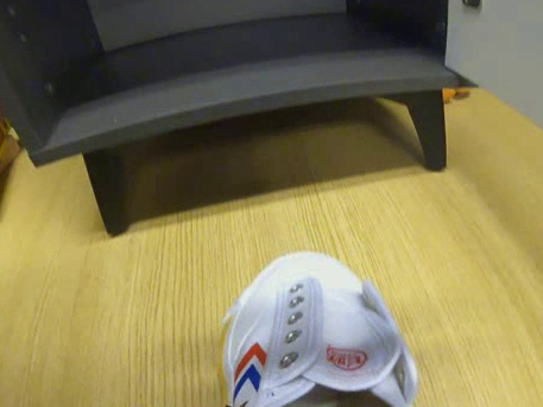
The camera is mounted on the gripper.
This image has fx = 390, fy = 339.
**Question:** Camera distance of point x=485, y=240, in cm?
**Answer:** 29.7cm

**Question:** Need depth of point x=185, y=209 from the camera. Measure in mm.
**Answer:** 366mm

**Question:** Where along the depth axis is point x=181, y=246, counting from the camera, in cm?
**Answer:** 32.7cm

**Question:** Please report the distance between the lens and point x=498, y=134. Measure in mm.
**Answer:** 434mm

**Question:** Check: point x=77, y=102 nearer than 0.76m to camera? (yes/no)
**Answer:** Yes

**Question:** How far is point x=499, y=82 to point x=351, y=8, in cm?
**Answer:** 34.6cm

